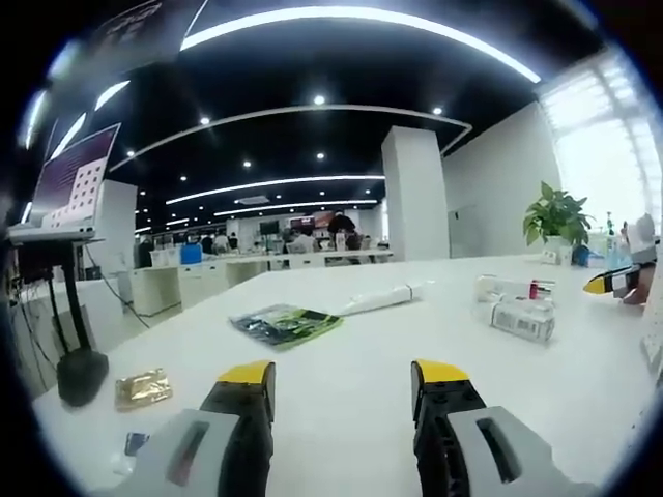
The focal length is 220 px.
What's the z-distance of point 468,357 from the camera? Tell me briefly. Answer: About 0.5 ft.
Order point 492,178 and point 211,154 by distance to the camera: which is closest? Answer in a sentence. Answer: That's point 492,178.
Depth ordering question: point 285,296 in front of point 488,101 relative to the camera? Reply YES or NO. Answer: YES
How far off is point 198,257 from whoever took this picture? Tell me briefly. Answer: 8.4 ft or so.
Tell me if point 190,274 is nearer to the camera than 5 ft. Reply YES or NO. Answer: NO
